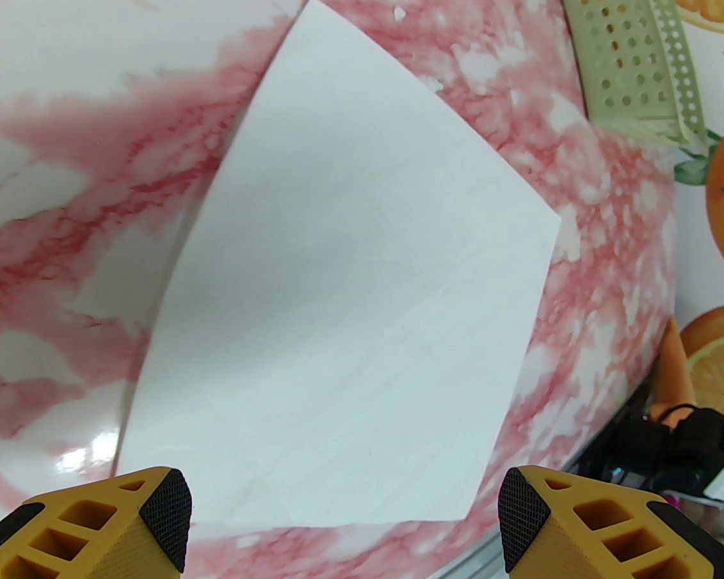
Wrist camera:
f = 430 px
Prompt: quick check: pixel (241, 164) or pixel (123, 530) closer to cam? Answer in a sentence.
Response: Pixel (123, 530) is the nearer one.

Prompt: Tell me the distance between pixel (123, 530) and pixel (678, 420). Tell me briefly.
Response: Straight line: 49.4 cm.

Prompt: Which is the more distant of pixel (648, 478) and pixel (32, 290)? Answer in a sentence.
Response: The more distant is pixel (648, 478).

Prompt: Pixel (541, 155) — depth? Tell me briefly.
Response: Roughly 24.1 cm.

Prompt: For this image, determine the depth of pixel (678, 420). Answer in a sentence.
Response: That's 34.9 cm.

Prompt: Depth reading at pixel (16, 221)? Tell me briefly.
Response: Close to 9.4 cm.

Prompt: How distant is pixel (648, 478) from pixel (241, 164)? Tell me briefly.
Response: 46.6 cm

